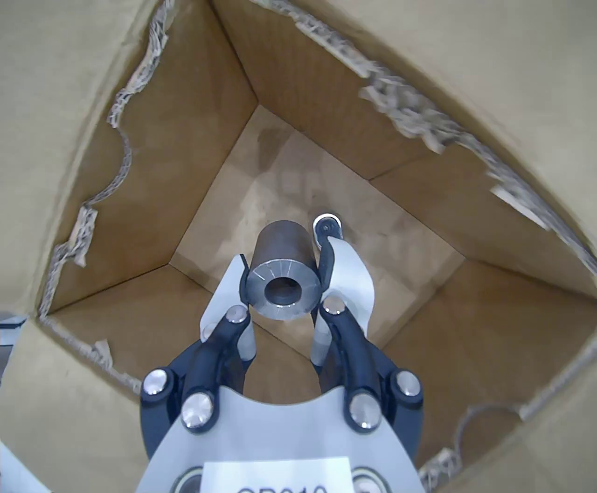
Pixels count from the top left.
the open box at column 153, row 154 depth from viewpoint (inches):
6.3
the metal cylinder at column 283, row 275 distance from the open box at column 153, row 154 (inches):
5.5
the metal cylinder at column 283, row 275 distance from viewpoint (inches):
4.1
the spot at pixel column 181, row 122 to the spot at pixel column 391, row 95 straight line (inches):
5.8
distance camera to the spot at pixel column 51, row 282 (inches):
5.7
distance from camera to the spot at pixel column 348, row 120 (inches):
6.0
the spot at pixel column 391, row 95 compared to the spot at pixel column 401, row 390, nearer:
spot at pixel column 401, row 390
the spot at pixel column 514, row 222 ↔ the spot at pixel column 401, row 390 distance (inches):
4.9
